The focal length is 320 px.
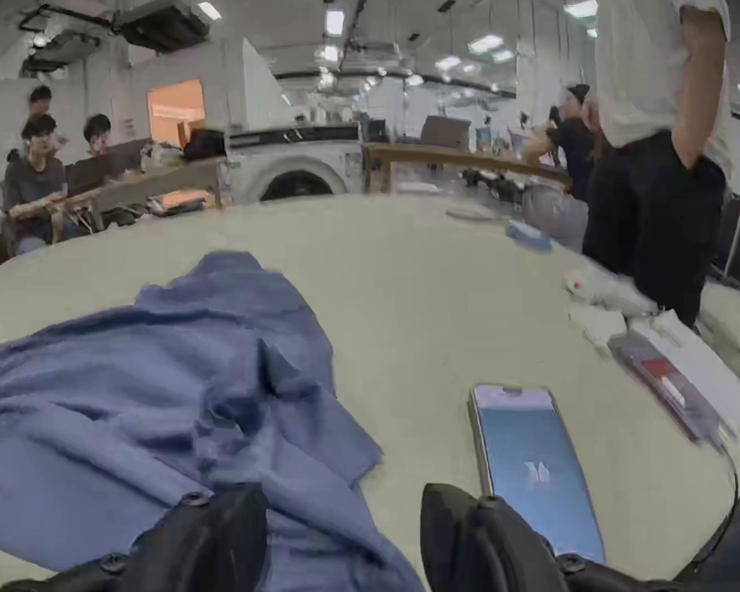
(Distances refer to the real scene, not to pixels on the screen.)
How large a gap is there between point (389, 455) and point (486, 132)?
5.953 feet

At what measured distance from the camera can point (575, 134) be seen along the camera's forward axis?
3.469 feet

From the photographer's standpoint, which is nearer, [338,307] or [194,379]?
[194,379]

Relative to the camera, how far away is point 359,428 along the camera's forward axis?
19.3 cm

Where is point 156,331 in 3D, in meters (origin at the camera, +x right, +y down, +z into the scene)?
(-0.212, 0.029, 0.269)

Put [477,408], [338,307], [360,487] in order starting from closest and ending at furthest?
[360,487]
[477,408]
[338,307]

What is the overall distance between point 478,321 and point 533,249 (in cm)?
37.5

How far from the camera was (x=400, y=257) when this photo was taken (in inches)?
19.94

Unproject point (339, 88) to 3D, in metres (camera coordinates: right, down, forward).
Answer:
(-0.622, -5.035, 6.721)

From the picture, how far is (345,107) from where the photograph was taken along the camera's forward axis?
1413 mm

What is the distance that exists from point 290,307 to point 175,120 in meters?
6.697

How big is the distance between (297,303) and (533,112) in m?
6.561

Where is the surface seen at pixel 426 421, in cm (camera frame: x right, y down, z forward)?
(4.1, 8.7, 21.2)

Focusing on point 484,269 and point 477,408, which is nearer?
point 477,408

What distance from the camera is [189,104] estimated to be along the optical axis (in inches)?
187.10

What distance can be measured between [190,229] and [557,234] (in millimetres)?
1415

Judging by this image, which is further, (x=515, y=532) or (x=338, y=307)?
(x=338, y=307)

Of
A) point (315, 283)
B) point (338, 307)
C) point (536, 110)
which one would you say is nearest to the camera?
point (338, 307)

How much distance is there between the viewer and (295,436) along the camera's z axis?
181mm

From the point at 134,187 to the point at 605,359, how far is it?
169.0 cm

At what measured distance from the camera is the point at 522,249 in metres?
0.613

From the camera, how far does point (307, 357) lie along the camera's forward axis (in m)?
0.250

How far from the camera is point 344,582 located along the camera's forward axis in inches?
3.88
